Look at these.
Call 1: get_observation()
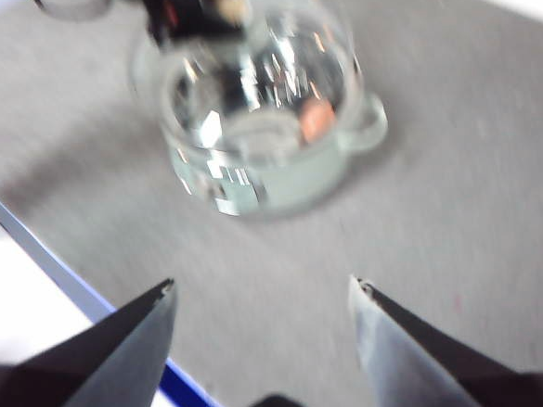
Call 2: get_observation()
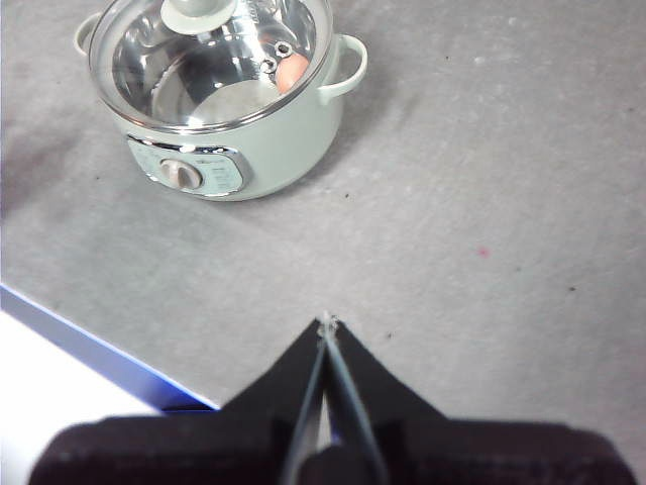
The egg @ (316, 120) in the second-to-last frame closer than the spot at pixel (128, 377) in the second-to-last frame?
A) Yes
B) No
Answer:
B) No
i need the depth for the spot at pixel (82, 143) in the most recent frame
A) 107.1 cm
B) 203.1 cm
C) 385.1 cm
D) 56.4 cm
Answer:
D) 56.4 cm
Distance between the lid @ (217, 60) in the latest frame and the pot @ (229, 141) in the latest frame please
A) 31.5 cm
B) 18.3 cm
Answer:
B) 18.3 cm
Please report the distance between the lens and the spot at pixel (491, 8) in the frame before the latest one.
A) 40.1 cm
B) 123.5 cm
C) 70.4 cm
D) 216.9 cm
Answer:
C) 70.4 cm
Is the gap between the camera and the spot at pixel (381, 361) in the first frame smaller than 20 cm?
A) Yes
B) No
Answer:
A) Yes
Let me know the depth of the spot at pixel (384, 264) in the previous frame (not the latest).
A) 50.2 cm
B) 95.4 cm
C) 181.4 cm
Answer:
A) 50.2 cm
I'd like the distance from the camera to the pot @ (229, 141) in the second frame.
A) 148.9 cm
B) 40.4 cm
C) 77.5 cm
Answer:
B) 40.4 cm
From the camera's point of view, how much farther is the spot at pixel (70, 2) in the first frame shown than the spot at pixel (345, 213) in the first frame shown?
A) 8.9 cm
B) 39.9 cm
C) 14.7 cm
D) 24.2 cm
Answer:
D) 24.2 cm
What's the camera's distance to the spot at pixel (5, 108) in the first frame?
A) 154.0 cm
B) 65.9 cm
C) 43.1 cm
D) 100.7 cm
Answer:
B) 65.9 cm
